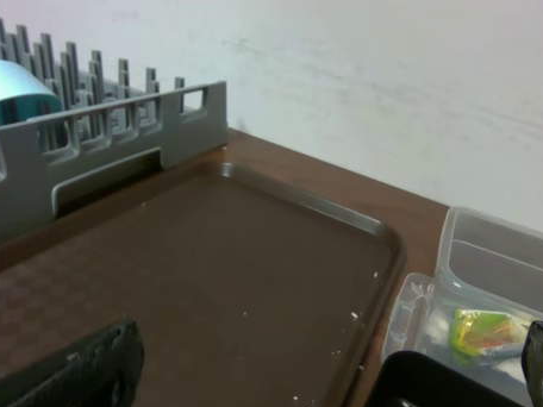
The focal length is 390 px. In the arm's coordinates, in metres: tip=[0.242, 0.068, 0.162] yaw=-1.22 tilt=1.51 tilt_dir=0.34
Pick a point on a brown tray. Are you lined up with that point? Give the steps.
Brown tray: pixel (248, 268)
Spot straight below the gripper: below the picture
Error right in the picture ≈ -0.054 m
Error up in the picture ≈ 0.240 m
Picture right, in the arm's axes = (cos(yaw), sin(yaw)) = (cos(-1.22), sin(-1.22)) = (0.344, -0.939)
Picture up, in the arm's axes = (-sin(yaw), cos(yaw)) = (0.939, 0.344)
Move = error right × picture right + error up × picture up = -0.054 × (0.344, -0.939) + 0.240 × (0.939, 0.344) = (0.207, 0.133) m
Target = tip + move = (0.242, 0.068) + (0.207, 0.133) = (0.449, 0.201) m
Length of the move = √(0.207² + 0.133²) = 0.246 m
Lined up (within 0.02 m)? 0.246 ≥ 0.02, so no
